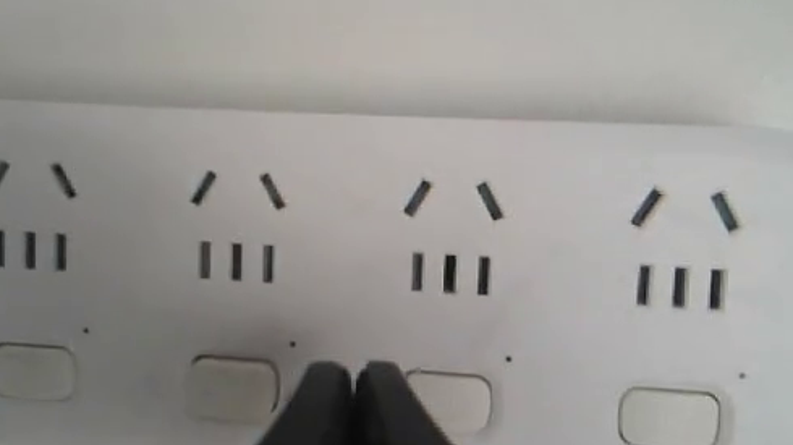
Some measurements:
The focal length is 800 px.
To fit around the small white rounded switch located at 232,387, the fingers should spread 0.013 m.
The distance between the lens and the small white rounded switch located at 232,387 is 0.162 m.
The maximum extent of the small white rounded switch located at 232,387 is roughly 0.019 m.
